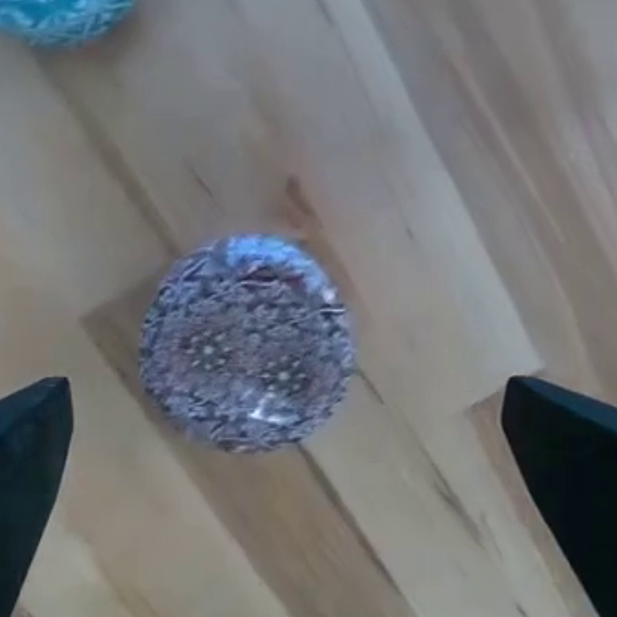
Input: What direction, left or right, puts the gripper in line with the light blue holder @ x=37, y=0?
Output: Left.
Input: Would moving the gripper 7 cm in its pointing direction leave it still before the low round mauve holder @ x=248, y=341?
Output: No.
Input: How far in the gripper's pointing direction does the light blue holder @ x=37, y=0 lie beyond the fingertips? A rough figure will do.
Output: 6 cm.
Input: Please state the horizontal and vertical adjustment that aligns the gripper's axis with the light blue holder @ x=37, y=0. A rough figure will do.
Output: Left by 6 cm, up by 7 cm.
